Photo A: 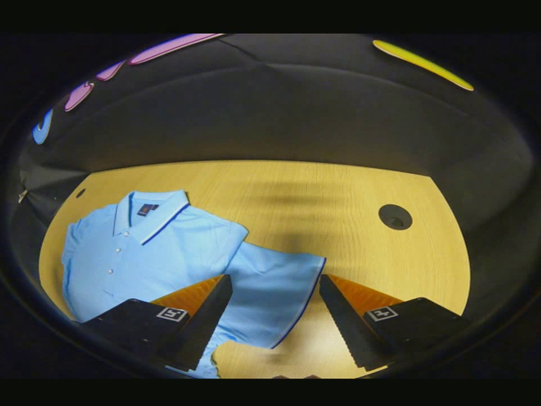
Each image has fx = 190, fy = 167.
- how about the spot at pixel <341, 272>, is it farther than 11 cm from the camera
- Yes
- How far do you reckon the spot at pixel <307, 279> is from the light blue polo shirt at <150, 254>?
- 21.5 cm
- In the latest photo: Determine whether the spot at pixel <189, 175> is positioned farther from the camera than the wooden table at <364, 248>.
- Yes
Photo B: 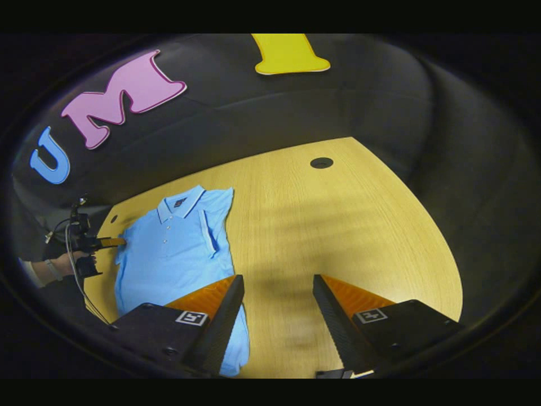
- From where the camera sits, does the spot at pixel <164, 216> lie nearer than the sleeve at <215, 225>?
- No
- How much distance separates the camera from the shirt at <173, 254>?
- 35.5 cm
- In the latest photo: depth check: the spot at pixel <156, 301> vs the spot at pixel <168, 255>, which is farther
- The spot at pixel <168, 255>
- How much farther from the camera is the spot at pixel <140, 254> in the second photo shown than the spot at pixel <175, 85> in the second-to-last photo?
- 19.7 cm
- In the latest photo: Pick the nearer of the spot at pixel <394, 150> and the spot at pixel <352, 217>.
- The spot at pixel <352, 217>
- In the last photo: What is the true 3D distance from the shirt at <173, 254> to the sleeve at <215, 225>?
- 13.0 cm
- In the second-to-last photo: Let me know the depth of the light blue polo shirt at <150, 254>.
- 20.7 cm
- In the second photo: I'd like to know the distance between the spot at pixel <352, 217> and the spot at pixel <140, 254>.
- 52.8 cm
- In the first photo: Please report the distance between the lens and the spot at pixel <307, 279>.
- 17.9 cm
